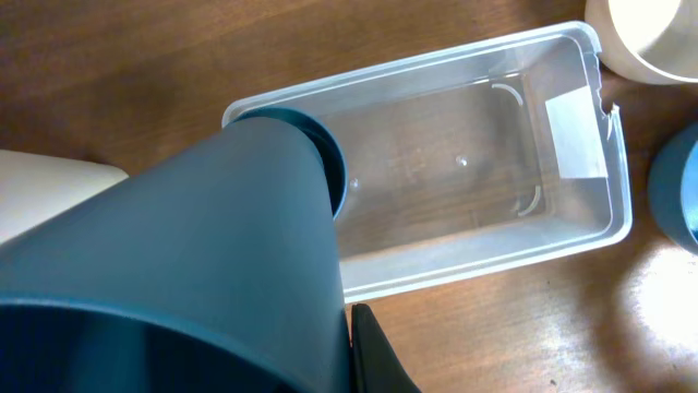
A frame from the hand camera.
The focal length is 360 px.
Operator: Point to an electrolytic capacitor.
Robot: not in this picture
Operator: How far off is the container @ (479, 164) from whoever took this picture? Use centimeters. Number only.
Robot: 38.8
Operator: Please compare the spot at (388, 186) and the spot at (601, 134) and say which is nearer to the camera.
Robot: spot at (601, 134)
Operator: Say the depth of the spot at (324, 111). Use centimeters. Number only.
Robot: 38.4
